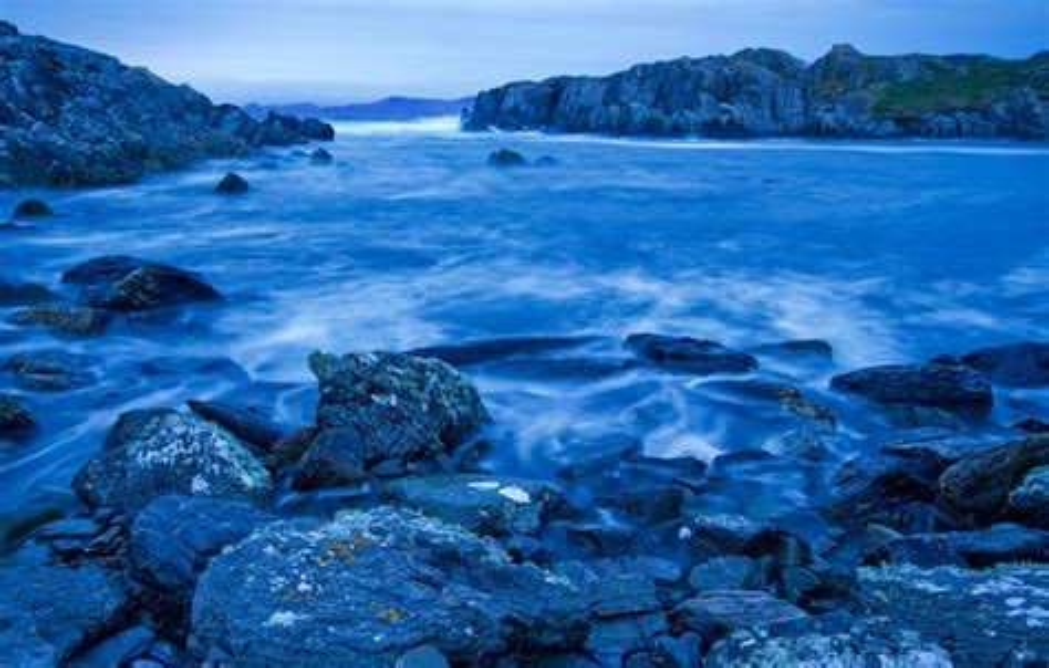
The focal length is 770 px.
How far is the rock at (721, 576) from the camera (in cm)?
416.0
